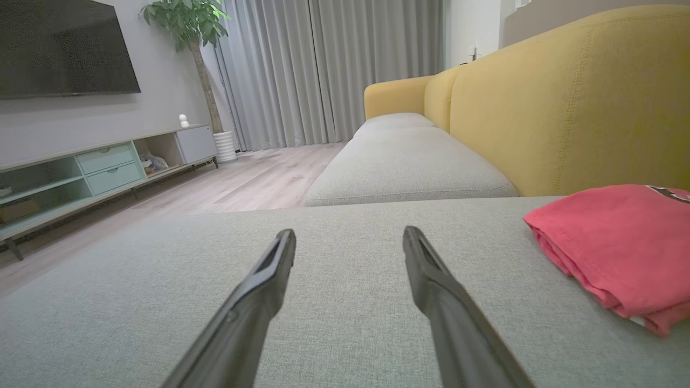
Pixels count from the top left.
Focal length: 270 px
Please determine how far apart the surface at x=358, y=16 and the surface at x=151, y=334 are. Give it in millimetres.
approx 3846 millimetres
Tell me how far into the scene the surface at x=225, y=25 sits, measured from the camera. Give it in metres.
Depth: 3.248 metres.
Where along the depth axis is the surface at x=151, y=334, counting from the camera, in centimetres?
It's 25.7 centimetres away.
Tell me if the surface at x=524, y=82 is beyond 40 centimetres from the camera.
yes
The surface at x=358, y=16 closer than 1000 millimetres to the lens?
no
